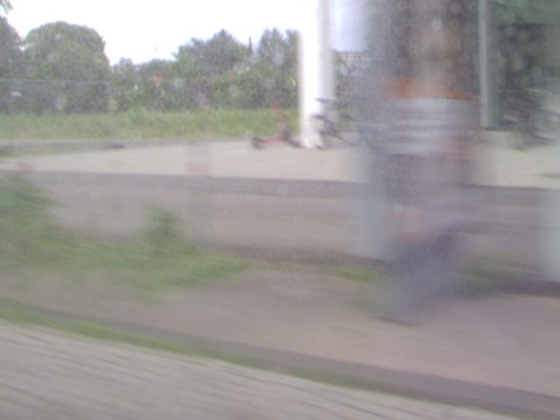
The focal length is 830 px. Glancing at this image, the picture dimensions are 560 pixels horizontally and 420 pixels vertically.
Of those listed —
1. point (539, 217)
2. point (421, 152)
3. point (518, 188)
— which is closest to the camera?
point (421, 152)

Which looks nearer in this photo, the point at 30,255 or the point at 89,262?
the point at 89,262

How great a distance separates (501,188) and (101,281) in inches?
238

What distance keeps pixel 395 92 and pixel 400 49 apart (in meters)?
0.26

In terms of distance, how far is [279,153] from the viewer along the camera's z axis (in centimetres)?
1728

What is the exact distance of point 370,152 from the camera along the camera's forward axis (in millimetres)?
4732

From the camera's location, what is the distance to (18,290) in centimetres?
669

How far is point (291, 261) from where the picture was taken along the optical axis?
690 cm

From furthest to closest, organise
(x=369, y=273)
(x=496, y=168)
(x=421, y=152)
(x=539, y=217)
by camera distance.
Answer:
(x=496, y=168) > (x=539, y=217) > (x=369, y=273) > (x=421, y=152)

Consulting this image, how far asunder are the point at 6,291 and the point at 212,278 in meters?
1.60

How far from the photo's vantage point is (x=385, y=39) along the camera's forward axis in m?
4.66

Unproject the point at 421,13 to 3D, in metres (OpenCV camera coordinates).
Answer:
(0.89, -1.18, 5.06)

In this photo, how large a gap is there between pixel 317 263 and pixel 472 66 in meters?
2.09

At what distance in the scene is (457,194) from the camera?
214 inches

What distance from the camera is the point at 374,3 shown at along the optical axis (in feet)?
15.2

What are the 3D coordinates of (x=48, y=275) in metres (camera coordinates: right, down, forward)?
(-1.85, 0.49, 7.04)

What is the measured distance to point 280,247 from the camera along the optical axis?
761cm

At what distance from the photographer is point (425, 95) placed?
507 centimetres

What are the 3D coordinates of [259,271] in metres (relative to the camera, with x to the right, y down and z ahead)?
(-0.14, 0.45, 6.61)

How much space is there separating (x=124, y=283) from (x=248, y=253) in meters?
1.27

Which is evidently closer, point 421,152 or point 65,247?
point 421,152

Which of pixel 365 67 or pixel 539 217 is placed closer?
pixel 365 67

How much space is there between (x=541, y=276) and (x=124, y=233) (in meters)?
4.48
